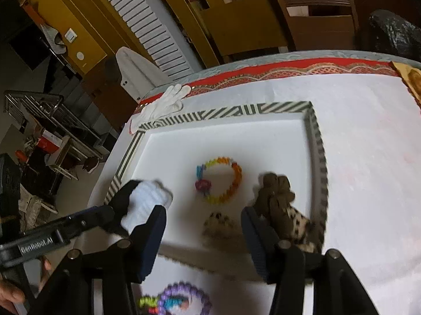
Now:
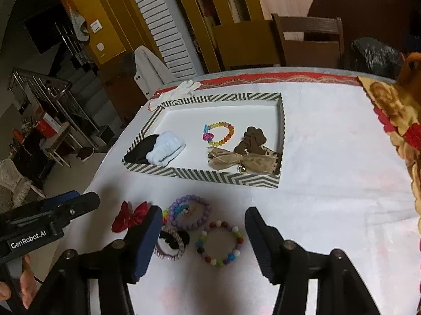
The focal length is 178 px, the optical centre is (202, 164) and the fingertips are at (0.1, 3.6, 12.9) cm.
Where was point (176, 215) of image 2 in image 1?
[169, 307]
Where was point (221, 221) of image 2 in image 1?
out of view
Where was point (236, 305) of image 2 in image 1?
out of view
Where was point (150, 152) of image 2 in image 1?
[124, 216]
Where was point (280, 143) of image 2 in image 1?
[315, 200]
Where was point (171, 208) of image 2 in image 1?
[162, 297]
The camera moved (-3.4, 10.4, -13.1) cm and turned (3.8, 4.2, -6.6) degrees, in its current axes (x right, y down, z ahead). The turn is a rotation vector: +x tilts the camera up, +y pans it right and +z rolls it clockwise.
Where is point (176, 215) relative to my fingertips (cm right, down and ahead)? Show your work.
Match in image 1: (169, 307)
Lens distortion: too large to triangulate
Depth ≈ 28.3 cm
Right of the camera ≈ -4.2 cm
Down from the camera ≈ 8.5 cm
From the fingertips = (right, down, depth) - fingertips = (-4.2, 8.5, 28.3) - (0.1, 3.6, 12.9) = (-4.3, 4.9, 15.4) cm
Between the fingers? no
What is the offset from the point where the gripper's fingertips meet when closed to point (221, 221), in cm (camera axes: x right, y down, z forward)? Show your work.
Match in image 1: out of view, so can't triangulate
Depth ≈ 25.8 cm
Right of the camera ≈ 3.0 cm
Down from the camera ≈ 8.6 cm
From the fingertips = (right, down, depth) - fingertips = (3.0, 8.6, 25.8) - (0.1, 3.6, 12.9) = (2.9, 5.0, 12.9) cm
Between the fingers? no
